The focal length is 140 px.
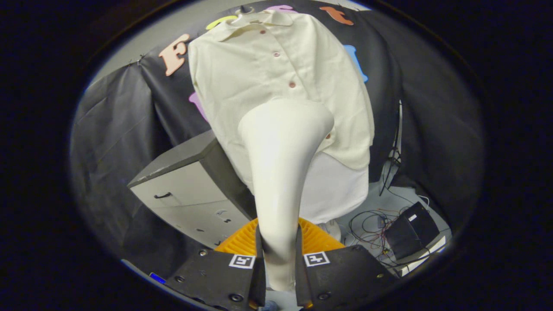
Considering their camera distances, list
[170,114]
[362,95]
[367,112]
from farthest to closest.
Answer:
[170,114] → [367,112] → [362,95]

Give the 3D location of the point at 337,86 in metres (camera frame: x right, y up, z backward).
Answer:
(0.139, 0.205, -0.274)

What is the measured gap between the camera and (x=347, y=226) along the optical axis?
106.7 centimetres

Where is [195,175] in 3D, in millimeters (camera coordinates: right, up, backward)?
(-210, -41, -305)

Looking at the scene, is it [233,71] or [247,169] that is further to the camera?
[247,169]

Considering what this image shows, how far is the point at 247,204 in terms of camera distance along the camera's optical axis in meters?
0.41

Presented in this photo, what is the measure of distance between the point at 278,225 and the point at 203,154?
25.7 centimetres

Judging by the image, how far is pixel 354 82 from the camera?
0.27 meters

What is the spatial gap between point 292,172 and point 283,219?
44 mm

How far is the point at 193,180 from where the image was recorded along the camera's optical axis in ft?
1.03

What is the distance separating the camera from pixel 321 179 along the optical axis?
0.38 metres

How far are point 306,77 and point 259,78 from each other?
10.4 cm

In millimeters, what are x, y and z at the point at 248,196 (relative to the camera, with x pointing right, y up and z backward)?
(-99, -130, -431)

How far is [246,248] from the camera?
0.08 m

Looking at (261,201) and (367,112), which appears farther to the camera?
(367,112)

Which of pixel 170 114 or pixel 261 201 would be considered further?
pixel 170 114

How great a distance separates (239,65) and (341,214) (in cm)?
58.6

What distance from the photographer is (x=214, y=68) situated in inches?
9.29

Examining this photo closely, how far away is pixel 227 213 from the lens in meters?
0.40

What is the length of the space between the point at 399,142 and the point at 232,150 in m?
1.27

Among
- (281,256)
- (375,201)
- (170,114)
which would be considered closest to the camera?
(281,256)

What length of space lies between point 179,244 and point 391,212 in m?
1.78

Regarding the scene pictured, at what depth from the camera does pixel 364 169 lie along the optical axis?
0.37 m
